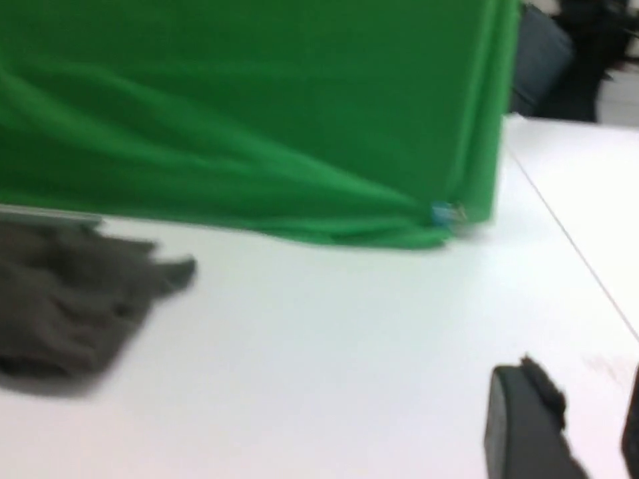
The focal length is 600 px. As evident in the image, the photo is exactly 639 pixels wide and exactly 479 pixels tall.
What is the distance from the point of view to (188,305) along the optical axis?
1.862 feet

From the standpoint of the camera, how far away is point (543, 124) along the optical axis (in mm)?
1263

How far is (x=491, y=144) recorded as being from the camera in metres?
0.69

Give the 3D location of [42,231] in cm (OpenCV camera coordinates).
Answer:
(-28.3, -0.8, 64.4)

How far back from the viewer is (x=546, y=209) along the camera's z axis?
835 millimetres

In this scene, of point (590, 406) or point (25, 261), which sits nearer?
point (590, 406)

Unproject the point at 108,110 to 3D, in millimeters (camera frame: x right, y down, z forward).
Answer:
(-230, -141, 683)

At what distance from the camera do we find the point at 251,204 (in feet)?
2.34

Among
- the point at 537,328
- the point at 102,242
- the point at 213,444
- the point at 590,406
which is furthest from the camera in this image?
the point at 102,242

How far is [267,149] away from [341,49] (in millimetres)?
137

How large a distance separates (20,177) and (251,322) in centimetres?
36.6

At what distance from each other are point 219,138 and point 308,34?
5.88 inches

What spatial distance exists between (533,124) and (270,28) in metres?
0.80

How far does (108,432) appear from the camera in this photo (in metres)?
0.42

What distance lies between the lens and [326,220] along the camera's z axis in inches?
28.01

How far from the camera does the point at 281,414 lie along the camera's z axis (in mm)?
439

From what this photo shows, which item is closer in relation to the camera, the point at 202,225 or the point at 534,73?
the point at 202,225

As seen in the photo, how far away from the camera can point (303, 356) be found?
0.50 meters

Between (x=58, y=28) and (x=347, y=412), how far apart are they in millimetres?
497

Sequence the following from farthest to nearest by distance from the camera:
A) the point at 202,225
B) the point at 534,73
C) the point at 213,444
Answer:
the point at 534,73
the point at 202,225
the point at 213,444

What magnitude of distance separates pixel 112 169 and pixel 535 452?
0.69 m

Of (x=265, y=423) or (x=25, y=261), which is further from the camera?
(x=25, y=261)

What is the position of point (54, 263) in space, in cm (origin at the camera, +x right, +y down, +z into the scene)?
(-23.7, 2.1, 56.0)
